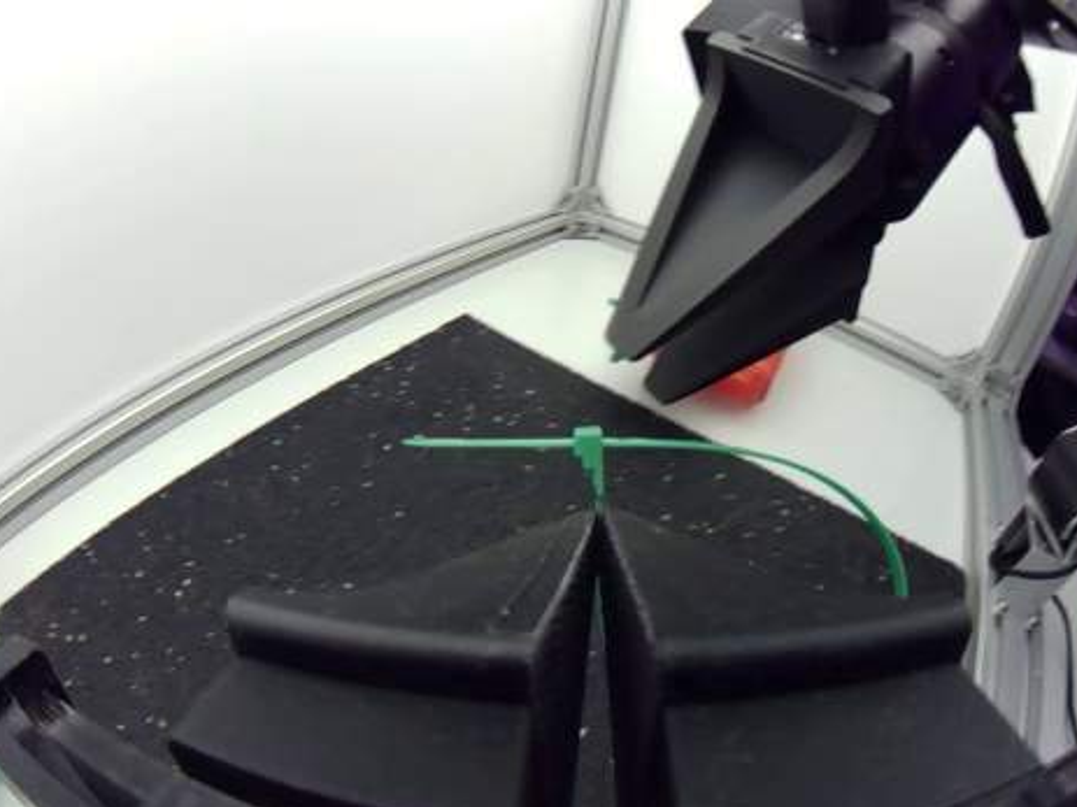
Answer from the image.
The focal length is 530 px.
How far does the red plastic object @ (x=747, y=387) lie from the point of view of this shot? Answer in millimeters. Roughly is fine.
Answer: 510 millimetres.
